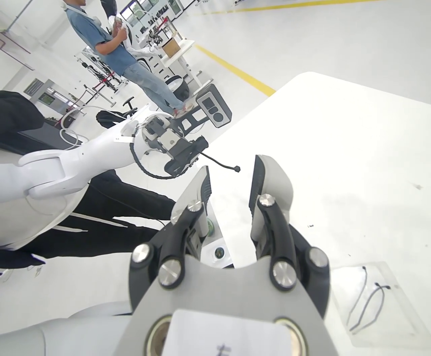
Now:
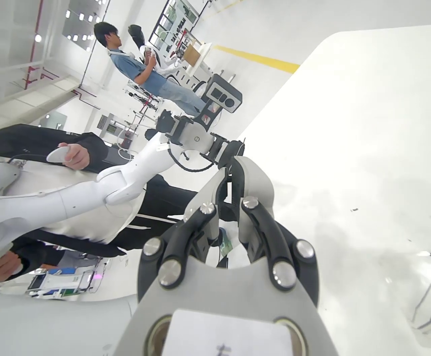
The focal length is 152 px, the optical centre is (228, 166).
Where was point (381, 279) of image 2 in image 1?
hidden
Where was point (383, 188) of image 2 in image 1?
[332, 210]
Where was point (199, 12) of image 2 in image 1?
[185, 7]
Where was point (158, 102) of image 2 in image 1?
[120, 83]
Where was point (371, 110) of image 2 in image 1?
[329, 144]
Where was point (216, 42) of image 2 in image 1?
[198, 41]
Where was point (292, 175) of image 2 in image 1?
hidden
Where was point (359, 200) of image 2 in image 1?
[314, 217]
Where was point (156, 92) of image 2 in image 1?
[120, 71]
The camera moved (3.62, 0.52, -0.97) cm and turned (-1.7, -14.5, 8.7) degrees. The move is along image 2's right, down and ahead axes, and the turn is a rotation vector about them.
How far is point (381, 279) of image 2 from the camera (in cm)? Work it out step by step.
In image 1: hidden, so can't triangulate
Depth by eye ~ 23.7 cm
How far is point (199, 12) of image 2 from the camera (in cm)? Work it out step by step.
In image 1: (185, 7)
Lens distortion: small
Corrected for the turn = (185, 7) rotated by (1.7, 14.5, -8.7) degrees = (201, 12)
Shift in x = 201 - 199 = 2 px, too small to triangulate
Depth by eye ~ 489.7 cm
